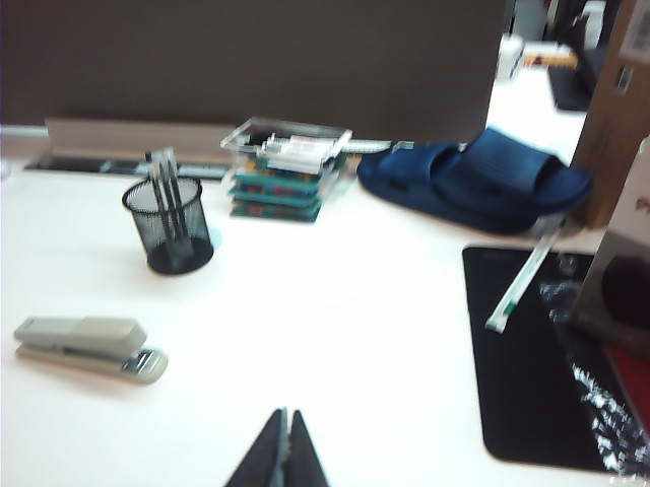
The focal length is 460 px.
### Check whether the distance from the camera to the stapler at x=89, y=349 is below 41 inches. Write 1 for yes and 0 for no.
1

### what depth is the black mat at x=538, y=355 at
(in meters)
0.451 meters

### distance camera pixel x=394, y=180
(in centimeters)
66.7 centimeters

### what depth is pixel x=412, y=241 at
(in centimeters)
60.7 centimeters

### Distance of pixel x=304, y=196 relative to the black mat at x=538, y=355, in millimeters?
360 millimeters

